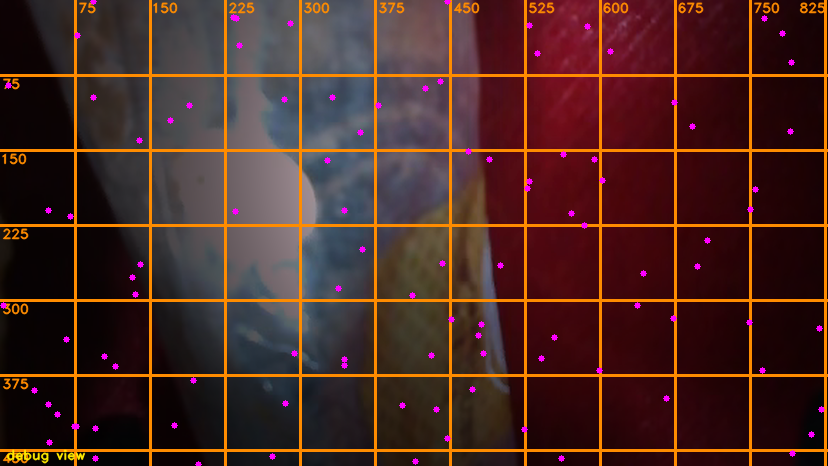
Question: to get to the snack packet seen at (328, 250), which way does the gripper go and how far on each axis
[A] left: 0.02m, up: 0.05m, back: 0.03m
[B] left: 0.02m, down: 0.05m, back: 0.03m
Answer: [A]

